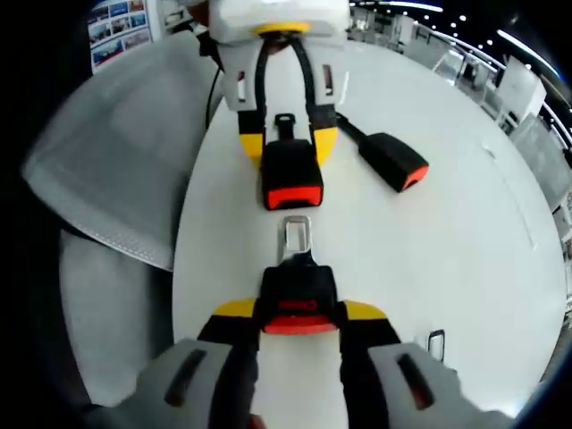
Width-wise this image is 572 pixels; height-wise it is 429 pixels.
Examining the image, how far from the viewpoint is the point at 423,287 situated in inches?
5.09

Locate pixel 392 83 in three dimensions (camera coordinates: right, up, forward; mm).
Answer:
(284, 381, 375)

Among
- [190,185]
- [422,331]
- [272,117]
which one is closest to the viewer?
[422,331]

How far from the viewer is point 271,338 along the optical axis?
117 mm

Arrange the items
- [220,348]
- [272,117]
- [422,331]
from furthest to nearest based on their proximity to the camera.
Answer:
[272,117], [422,331], [220,348]

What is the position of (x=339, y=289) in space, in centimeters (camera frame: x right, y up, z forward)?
(3.6, -5.4, 13.5)

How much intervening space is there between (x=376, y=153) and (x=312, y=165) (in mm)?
79

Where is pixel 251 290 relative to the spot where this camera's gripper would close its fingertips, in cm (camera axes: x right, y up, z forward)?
(-3.5, 0.7, 1.0)

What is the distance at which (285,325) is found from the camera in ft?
0.34

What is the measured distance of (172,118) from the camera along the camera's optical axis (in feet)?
0.66

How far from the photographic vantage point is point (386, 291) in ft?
0.43

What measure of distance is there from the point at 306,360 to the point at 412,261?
0.12 metres

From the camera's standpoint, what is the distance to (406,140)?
228 mm

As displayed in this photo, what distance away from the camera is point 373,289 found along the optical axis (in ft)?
0.44

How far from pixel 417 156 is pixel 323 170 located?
109mm

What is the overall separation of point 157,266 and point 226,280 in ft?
0.30

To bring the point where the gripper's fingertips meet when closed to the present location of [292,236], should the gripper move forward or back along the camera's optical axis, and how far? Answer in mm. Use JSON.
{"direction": "forward", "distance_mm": 29}

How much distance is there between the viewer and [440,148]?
22.6 cm

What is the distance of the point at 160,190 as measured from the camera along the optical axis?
170 mm

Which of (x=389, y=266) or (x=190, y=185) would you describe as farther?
(x=190, y=185)

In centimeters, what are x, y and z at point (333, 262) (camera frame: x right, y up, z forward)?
(3.3, -3.5, 14.5)

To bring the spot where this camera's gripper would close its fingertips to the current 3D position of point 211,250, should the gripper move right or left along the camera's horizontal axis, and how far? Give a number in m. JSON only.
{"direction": "left", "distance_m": 0.074}

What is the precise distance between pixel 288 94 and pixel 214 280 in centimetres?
32.5

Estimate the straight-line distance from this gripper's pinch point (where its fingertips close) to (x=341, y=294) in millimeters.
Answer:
35

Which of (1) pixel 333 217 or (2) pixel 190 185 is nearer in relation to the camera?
(1) pixel 333 217

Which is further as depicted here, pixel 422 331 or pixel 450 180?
pixel 450 180

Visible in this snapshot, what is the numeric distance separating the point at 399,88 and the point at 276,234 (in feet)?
1.68
